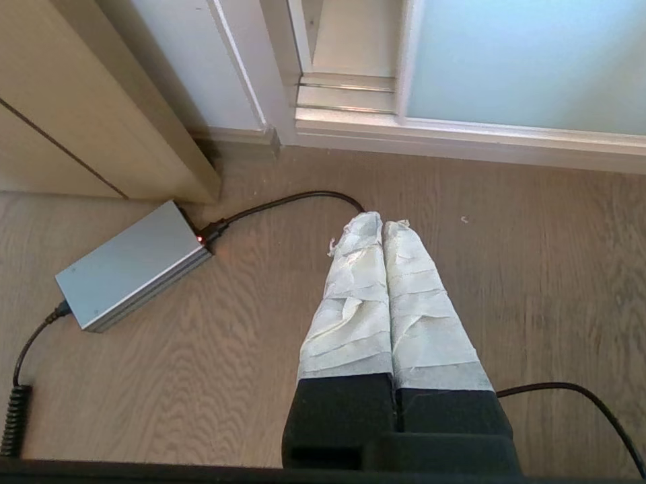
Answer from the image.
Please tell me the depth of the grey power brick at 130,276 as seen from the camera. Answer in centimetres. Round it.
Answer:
Around 67 centimetres
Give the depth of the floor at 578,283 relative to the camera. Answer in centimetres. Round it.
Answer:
Around 67 centimetres
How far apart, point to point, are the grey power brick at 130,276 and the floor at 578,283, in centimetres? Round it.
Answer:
Around 68 centimetres
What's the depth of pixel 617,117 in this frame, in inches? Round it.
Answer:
Around 24 inches
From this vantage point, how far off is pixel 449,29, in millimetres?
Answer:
Around 507 millimetres
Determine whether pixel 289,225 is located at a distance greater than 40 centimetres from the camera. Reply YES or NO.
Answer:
YES
